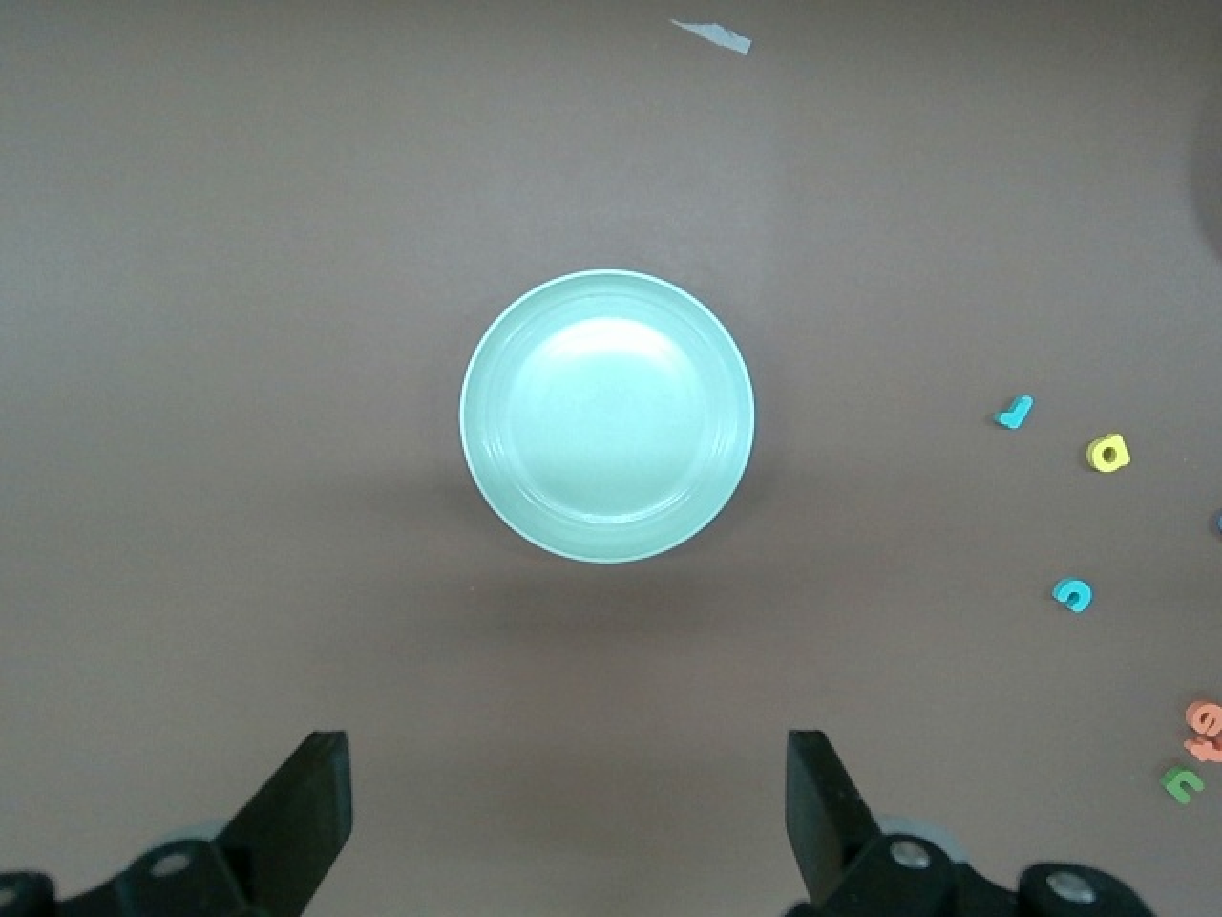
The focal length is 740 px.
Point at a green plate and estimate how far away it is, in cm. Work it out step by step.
Position in the image: (608, 409)
Opposite edges: (504, 313), (709, 518)
Span in pixels = √((709 − 504)² + (518 − 313)²) = 290 px
Real span ≈ 19.6 cm
Depth = focal length × real span / span in pixels = 740 × 19.6 / 290 = 50.0 cm
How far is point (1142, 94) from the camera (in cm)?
49.6
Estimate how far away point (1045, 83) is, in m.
0.493
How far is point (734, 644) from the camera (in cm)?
54.9
